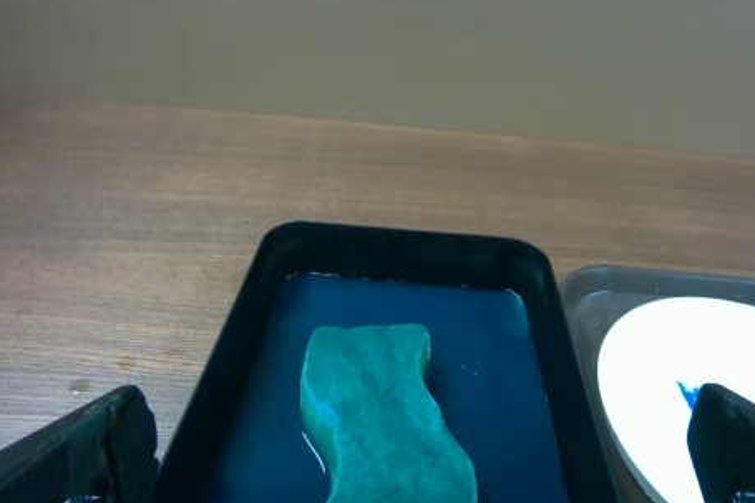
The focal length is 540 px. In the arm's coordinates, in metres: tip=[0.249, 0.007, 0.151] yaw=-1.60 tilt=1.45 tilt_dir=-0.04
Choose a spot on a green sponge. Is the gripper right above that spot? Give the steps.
Green sponge: at (394, 455)
Going straight down, the gripper lands: below the image
Error right in the image ~ 0.001 m
Error up in the image ~ 0.080 m
Image right, in the arm's axes = (cos(yaw), sin(yaw)) = (cos(-1.60), sin(-1.60)) = (-0.029, -1.000)
Image up, in the arm's axes = (-sin(yaw), cos(yaw)) = (1.000, -0.029)
Move = error right * image right + error up * image up = 0.001 * (-0.029, -1.000) + 0.080 * (1.000, -0.029) = (0.080, -0.003) m
Goal = tip + move = (0.249, 0.007) + (0.080, -0.003) = (0.329, 0.004) m
Length of the move = sqrt(0.080**2 + (-0.003)**2) = 0.080 m
Lined up (within 0.02 m)? 0.080 >= 0.02, so no
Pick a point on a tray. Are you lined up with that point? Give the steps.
Tray: at (334, 274)
Going straight down, the gripper lands: below the image
Error right in the image ~ -0.047 m
Error up in the image ~ 0.232 m
Image right, in the arm's axes = (cos(yaw), sin(yaw)) = (cos(-1.60), sin(-1.60)) = (-0.029, -1.000)
Image up, in the arm's axes = (-sin(yaw), cos(yaw)) = (1.000, -0.029)
Move = error right * image right + error up * image up = -0.047 * (-0.029, -1.000) + 0.232 * (1.000, -0.029) = (0.233, 0.040) m
Goal = tip + move = (0.249, 0.007) + (0.233, 0.040) = (0.482, 0.047) m
Length of the move = sqrt(0.233**2 + 0.040**2) = 0.236 m
Lined up (within 0.02 m)? 0.236 >= 0.02, so no
